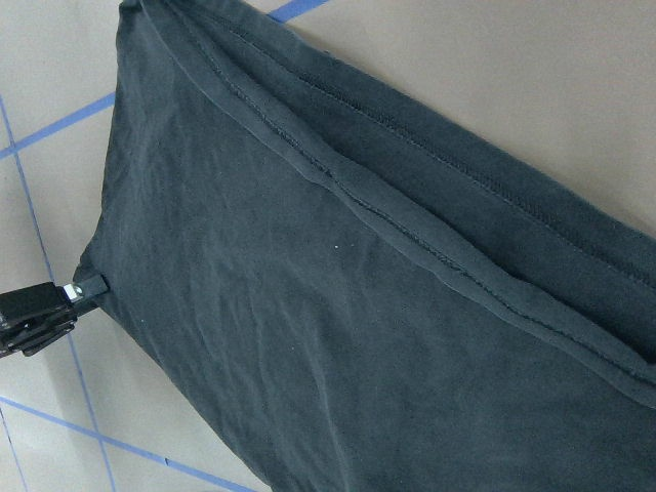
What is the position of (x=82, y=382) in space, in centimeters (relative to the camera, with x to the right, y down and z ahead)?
(-32.7, 18.4, 62.8)

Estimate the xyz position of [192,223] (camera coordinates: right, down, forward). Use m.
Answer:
(-0.117, -0.017, 0.404)

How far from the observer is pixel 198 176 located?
1.268 ft

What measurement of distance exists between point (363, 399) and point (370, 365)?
0.029 meters

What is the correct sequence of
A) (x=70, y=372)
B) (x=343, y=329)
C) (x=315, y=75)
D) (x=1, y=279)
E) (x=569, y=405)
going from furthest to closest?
(x=1, y=279) → (x=70, y=372) → (x=343, y=329) → (x=315, y=75) → (x=569, y=405)

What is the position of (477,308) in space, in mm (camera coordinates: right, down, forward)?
(85, 37, 273)

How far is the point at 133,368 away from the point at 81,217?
17.8 cm

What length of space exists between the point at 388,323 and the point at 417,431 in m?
0.075

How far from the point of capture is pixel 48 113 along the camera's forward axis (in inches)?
20.11

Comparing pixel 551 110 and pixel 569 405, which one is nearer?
pixel 551 110

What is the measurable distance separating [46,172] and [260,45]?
36.6 cm

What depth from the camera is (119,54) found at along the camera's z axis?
40.6 cm

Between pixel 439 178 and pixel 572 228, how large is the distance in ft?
0.238

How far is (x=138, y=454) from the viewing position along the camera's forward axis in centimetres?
57.9

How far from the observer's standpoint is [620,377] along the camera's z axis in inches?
9.38

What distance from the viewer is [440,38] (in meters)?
0.252

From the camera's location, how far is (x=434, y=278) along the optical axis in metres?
0.283

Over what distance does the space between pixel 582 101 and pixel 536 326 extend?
11.7 cm

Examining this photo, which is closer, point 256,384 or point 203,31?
point 203,31

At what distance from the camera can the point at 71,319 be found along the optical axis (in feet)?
1.697

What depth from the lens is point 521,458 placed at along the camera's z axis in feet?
0.913

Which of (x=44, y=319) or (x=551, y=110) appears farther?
(x=44, y=319)

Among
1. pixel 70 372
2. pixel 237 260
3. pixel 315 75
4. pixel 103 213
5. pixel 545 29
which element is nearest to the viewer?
pixel 545 29
